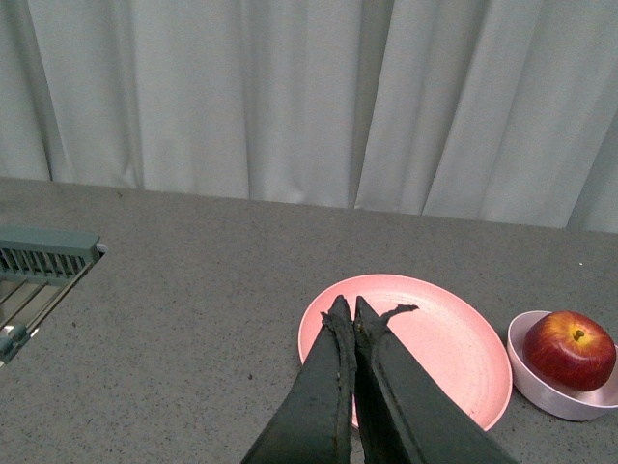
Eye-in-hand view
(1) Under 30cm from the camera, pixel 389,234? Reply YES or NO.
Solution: NO
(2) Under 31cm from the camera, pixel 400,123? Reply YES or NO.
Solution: NO
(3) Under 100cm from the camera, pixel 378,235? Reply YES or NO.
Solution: YES
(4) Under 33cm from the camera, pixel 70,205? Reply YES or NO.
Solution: NO
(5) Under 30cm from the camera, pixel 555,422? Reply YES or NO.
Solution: NO
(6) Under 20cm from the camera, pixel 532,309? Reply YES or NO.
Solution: NO
